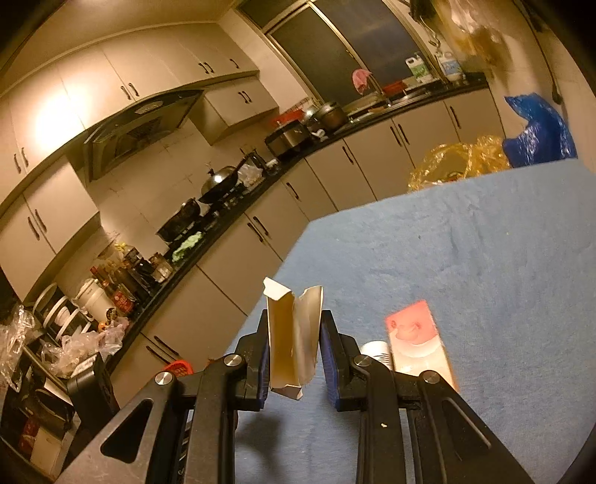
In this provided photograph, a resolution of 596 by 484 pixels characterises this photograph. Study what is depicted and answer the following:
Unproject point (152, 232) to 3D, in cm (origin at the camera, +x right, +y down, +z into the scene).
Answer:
(-90.2, -15.4, 125.3)

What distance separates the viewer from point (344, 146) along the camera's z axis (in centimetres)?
139.0

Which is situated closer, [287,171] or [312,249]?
[312,249]

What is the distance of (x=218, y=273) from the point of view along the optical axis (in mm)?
1017

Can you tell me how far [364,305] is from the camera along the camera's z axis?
27.8cm

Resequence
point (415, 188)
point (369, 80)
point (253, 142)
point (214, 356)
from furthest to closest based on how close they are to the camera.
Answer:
1. point (253, 142)
2. point (369, 80)
3. point (214, 356)
4. point (415, 188)

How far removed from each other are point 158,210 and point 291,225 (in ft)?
2.94

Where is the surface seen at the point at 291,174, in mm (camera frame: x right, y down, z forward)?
(-14, -561, 1477)

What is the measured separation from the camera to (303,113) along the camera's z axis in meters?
1.73

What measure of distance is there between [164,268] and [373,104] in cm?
185.2

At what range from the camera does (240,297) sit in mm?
1085

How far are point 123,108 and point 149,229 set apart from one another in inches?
30.52

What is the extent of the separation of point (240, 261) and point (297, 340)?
3.422 ft

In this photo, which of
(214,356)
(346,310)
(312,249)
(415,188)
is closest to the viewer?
(346,310)

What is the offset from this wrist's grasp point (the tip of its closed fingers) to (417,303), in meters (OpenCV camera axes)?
(0.124, 0.011, 0.075)

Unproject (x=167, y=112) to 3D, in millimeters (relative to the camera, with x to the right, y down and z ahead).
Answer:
(-769, -878, 1024)

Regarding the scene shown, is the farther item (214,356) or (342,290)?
(214,356)

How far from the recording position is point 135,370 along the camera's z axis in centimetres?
66.0

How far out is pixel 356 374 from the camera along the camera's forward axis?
0.240 feet

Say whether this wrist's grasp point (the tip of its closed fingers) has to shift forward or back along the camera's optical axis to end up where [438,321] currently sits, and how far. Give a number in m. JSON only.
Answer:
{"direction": "forward", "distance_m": 0.067}

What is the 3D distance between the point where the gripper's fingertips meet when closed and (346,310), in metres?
0.18

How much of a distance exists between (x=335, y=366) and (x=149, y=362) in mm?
953

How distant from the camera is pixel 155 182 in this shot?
1.29m

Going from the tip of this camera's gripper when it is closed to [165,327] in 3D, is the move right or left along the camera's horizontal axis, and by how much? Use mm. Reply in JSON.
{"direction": "left", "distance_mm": 523}

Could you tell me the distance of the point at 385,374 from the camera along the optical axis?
67 millimetres

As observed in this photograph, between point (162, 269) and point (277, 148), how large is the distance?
4.064ft

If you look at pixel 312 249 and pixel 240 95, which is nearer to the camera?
pixel 312 249
